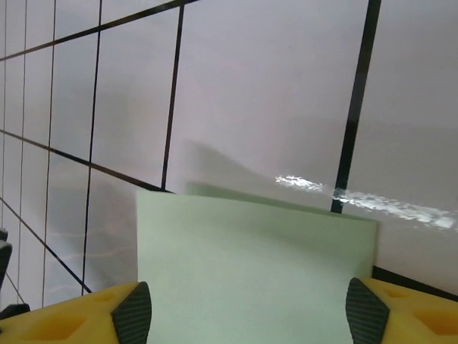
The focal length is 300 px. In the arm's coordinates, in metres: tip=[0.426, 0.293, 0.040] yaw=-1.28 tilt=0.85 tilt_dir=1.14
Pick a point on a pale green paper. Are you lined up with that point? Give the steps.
Pale green paper: pixel (248, 279)
Where the gripper would land if it went straight down: (291, 280)
Gap right in the image: about -0.021 m
Gap up in the image: about -0.003 m
Image right, in the arm's axes = (cos(yaw), sin(yaw)) = (cos(-1.28), sin(-1.28)) = (0.287, -0.958)
Image up, in the arm's axes = (-sin(yaw), cos(yaw)) = (0.958, 0.287)
Move = gap right * image right + gap up * image up = -0.021 * (0.287, -0.958) + (-0.003) * (0.958, 0.287) = (-0.009, 0.019) m
Goal = tip + move = (0.426, 0.293) + (-0.009, 0.019) = (0.417, 0.312) m
Distance to move = sqrt((-0.009)^2 + 0.019^2) = 0.021 m
Lined up (within 0.02 m)? 0.021 >= 0.02, so no
